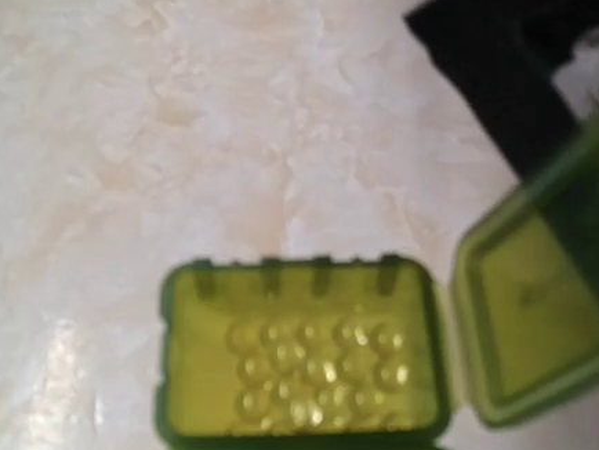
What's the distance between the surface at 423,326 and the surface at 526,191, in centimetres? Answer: approx 2.3 cm
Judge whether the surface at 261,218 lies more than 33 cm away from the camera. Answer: no
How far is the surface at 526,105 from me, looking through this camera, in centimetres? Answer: Somewhere near 9.7 cm.
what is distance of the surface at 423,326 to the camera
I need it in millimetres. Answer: Maybe 96 mm.
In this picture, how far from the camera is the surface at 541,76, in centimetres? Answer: Its depth is about 9.7 cm.
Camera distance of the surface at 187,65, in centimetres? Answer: It's 28.5 cm away.
